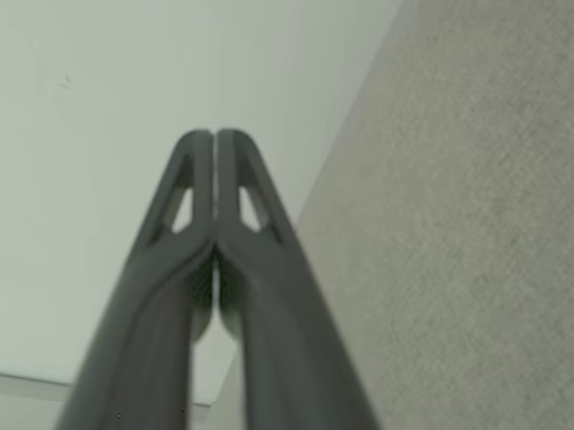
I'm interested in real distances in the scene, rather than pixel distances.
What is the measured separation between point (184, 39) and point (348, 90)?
193 millimetres

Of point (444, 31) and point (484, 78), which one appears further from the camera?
point (444, 31)

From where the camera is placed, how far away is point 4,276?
909mm

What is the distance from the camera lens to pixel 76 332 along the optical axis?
100.5 centimetres

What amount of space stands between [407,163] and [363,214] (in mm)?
57

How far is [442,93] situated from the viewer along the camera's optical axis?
33.2 cm

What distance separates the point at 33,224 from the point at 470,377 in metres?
0.703

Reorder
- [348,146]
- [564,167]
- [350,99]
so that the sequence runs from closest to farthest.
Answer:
[564,167] → [348,146] → [350,99]

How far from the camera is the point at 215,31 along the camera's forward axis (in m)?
0.652

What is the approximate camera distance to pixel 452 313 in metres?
0.291

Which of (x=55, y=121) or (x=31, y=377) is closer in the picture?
(x=55, y=121)

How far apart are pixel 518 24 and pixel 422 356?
0.153m

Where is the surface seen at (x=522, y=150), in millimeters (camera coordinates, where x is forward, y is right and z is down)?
(261, 92, -26)

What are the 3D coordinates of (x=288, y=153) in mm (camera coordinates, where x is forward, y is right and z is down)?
(773, 2, -76)

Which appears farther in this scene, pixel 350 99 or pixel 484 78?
pixel 350 99

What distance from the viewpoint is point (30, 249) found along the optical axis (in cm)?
87.2

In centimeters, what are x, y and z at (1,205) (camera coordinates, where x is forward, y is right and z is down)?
(81.3, -37.7, -1.1)

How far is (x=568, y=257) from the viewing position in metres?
0.231

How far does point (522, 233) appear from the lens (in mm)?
255

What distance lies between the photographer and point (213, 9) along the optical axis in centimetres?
63.4

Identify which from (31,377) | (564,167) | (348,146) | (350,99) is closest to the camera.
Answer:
(564,167)

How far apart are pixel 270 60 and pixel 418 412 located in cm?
46.0

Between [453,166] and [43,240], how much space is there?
2.272 feet
